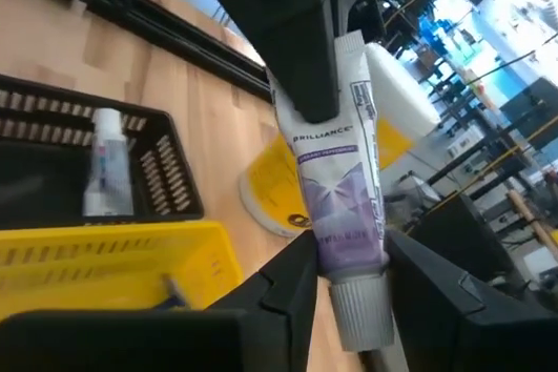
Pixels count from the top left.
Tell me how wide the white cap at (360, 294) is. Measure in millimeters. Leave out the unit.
15
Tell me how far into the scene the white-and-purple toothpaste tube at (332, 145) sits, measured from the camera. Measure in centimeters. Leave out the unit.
10.2
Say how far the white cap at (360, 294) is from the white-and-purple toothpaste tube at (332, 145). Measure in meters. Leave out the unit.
0.043
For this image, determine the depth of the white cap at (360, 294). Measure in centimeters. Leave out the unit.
9.0
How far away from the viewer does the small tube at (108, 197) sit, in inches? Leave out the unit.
10.0
